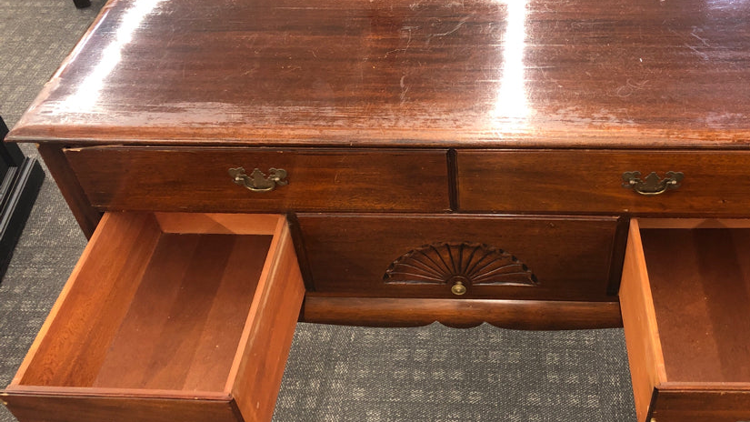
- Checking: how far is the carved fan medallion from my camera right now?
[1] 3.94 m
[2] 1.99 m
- 2
